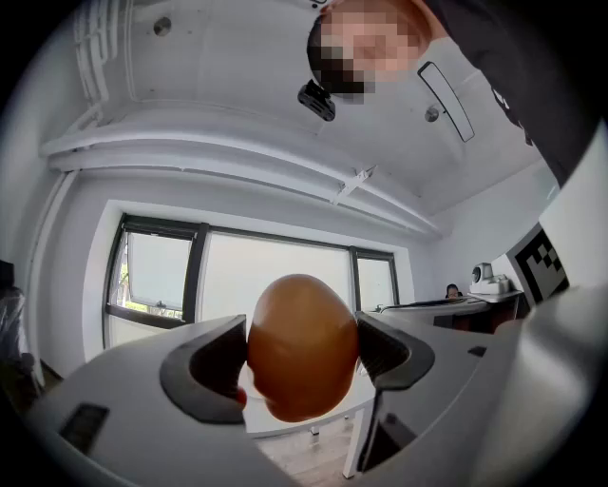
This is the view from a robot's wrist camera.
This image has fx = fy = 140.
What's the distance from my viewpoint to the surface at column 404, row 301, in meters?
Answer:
Estimated at 1.756 m.
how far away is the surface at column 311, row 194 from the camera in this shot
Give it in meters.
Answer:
That's 1.178 m.
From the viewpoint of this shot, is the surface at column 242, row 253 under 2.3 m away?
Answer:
Yes.
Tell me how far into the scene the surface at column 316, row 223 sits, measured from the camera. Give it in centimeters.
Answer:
The depth is 128.0 cm.
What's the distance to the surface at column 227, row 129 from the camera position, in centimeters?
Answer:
Looks like 59.3 cm.
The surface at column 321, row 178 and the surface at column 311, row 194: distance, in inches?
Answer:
Approximately 7.8 in.
